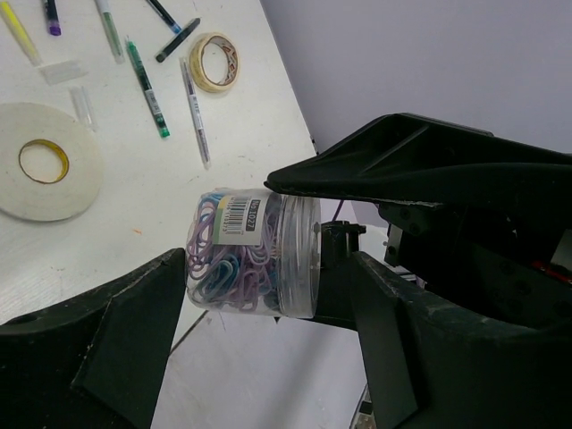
Question: What's the range from the camera to the yellow pen located at (22, 40)? [m]
Answer: The camera sees the yellow pen located at (22, 40) at a depth of 0.324 m.

Question: What is the forward (approach-axis) distance from the jaw tips to the green pen located at (136, 60)? [m]
Answer: The green pen located at (136, 60) lies ahead of the gripper tips, along the gripper axis, by 0.328 m.

Question: Relative to my gripper, is the green pen located at (136, 60) on the left or the right?
Answer: For alignment with the green pen located at (136, 60), the direction of travel is left.

Question: How far should you strafe to line up with the yellow pen located at (22, 40)? [m]
Answer: To be in line with the yellow pen located at (22, 40), the fingertips should slide 0.236 m left.

